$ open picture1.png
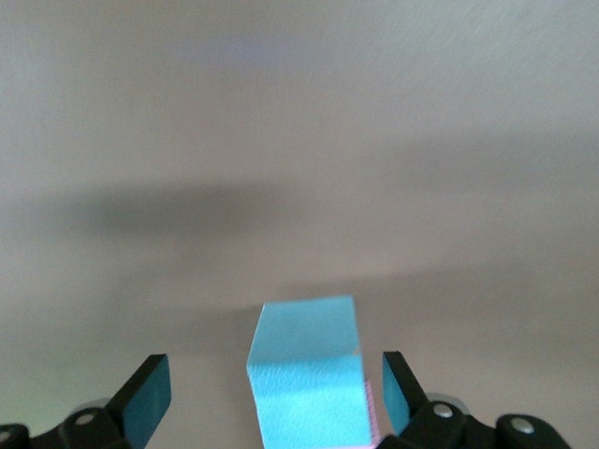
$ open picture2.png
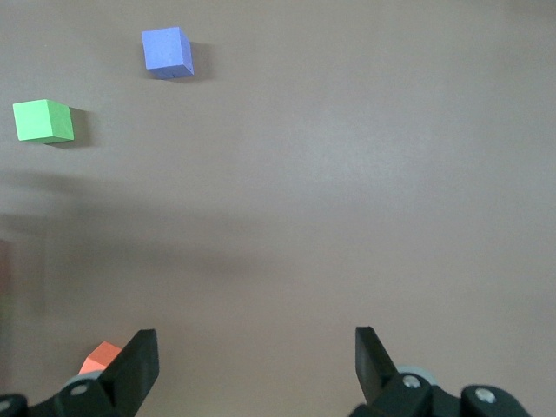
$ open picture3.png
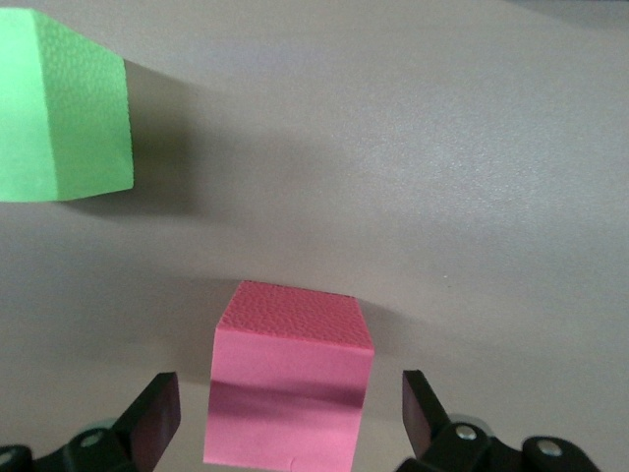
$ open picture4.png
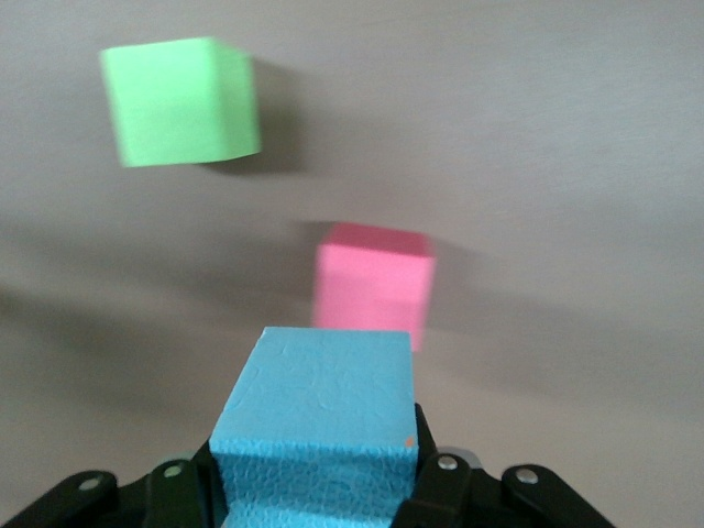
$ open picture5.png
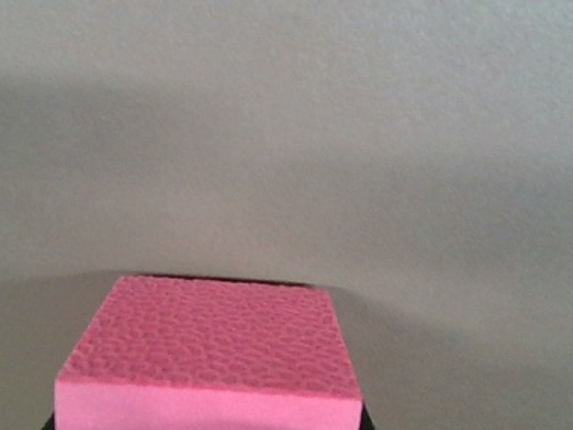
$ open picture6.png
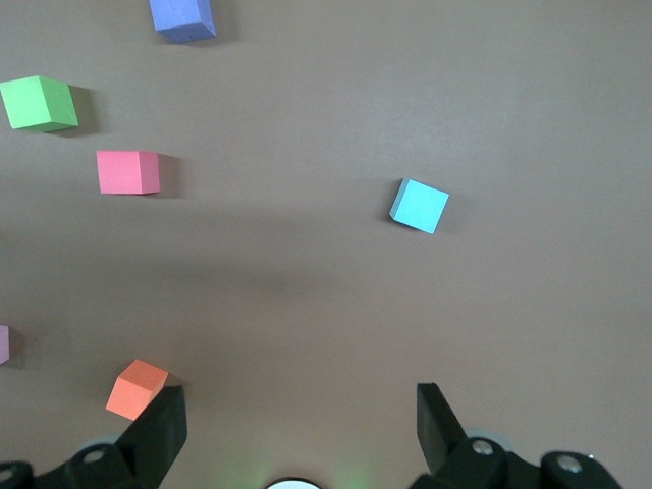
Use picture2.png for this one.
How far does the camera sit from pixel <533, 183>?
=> 0.600 m, roughly.
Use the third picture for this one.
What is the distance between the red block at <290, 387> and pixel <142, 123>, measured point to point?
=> approx 0.139 m
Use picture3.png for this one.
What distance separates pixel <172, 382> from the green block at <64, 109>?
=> Approximately 0.105 m.
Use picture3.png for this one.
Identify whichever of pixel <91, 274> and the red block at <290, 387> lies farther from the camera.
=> Pixel <91, 274> is farther.
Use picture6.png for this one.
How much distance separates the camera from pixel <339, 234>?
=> It's roughly 0.609 m from the lens.
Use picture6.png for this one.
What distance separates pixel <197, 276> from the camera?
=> 0.633 m from the camera.
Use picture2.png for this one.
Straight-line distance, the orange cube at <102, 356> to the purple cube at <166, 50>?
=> About 0.552 m.
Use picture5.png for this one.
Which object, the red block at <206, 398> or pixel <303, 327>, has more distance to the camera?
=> That would be pixel <303, 327>.
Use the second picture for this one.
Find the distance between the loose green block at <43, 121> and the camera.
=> Roughly 0.543 m from the viewpoint.
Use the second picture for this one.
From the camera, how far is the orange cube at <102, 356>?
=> The orange cube at <102, 356> sits about 0.612 m away.
